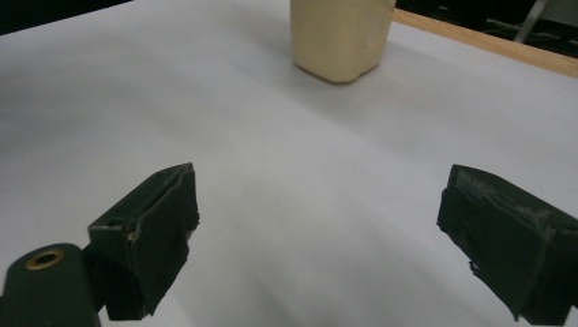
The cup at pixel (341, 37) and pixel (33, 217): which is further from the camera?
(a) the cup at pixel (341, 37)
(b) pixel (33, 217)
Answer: (a) the cup at pixel (341, 37)
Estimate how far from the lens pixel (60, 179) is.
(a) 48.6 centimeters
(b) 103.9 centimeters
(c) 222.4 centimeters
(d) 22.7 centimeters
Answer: (d) 22.7 centimeters
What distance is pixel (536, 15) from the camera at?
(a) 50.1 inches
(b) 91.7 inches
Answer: (a) 50.1 inches
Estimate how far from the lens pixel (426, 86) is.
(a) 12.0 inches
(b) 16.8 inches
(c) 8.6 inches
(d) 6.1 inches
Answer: (a) 12.0 inches
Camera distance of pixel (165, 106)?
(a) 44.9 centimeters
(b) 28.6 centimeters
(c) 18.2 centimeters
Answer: (b) 28.6 centimeters
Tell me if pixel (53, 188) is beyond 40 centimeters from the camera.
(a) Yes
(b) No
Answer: (b) No
